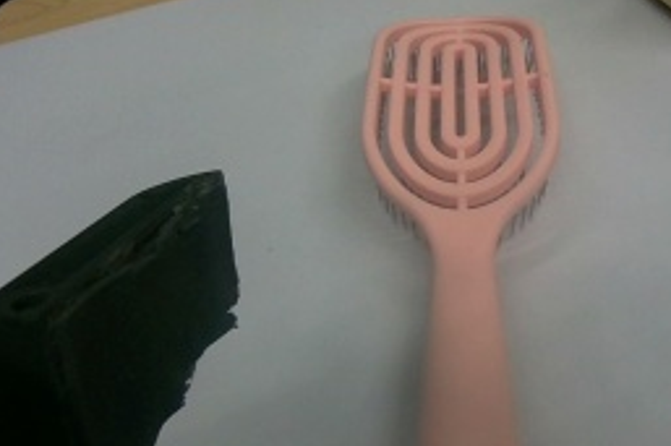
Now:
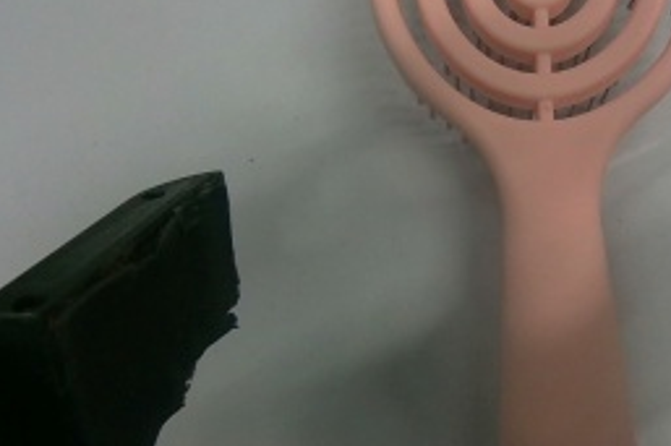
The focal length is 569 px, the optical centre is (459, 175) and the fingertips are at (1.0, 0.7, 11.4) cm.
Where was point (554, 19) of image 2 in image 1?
[468, 155]
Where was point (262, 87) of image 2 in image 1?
[283, 206]
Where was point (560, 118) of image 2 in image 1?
[470, 208]
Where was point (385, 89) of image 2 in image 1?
[365, 209]
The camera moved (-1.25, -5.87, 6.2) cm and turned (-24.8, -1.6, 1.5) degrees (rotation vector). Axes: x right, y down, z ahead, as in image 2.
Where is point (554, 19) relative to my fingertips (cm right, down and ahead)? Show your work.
Same point in image 1: (468, 155)
Lens distortion: small
Without the rotation = (468, 155) rotated by (24.8, 1.6, -1.5) degrees = (482, -113)
Disparity in y = -113 - 19 = -132 px
Pixels from centre = -113 - 175 = -288 px
Depth = (focal length · move down - pixels from centre · move ahead) / disparity = (569 · (-5.87) - (-288) · 6.2) / (-132) = (-3340.03 - (-1785.6)) / (-132) = -1554.43 / (-132) = 11.8 cm
Right of the camera = (x - centre x) · depth / focal length = (554 - 459) · 11.8 / 569 = 2.0 cm
Down from the camera = (y - centre y) · depth / focal length = (19 - 175) · 11.8 / 569 = -3.2 cm
Offset = (right, down, depth) - fingertips = (2.0, -3.2, 11.8) - (1.0, 0.7, 11.4) = (1.0, -3.9, 0.4) cm
If I closed now, would that point be between the fingertips? no
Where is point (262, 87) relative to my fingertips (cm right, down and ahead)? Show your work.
Same point in image 1: (283, 206)
Lens distortion: small
Without the rotation = (283, 206) rotated by (24.8, 1.6, -1.5) degrees = (286, -45)
Disparity in y = -45 - 87 = -132 px
Pixels from centre = -45 - 175 = -220 px
Depth = (focal length · move down - pixels from centre · move ahead) / disparity = (569 · (-5.87) - (-220) · 6.2) / (-132) = (-3340.03 - (-1364)) / (-132) = -1976.03 / (-132) = 15.0 cm
Right of the camera = (x - centre x) · depth / focal length = (262 - 459) · 15.0 / 569 = -5.2 cm
Down from the camera = (y - centre y) · depth / focal length = (87 - 175) · 15.0 / 569 = -2.3 cm
Offset = (right, down, depth) - fingertips = (-5.2, -2.3, 15.0) - (1.0, 0.7, 11.4) = (-6.2, -3.0, 3.6) cm
If I closed now, would that point be between the fingertips? no
